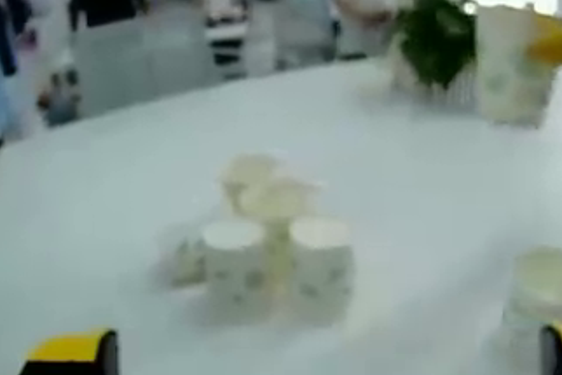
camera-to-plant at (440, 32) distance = 748 mm.
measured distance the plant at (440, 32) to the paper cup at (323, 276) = 662 mm.
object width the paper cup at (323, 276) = 48 mm.
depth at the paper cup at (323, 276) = 287 mm.
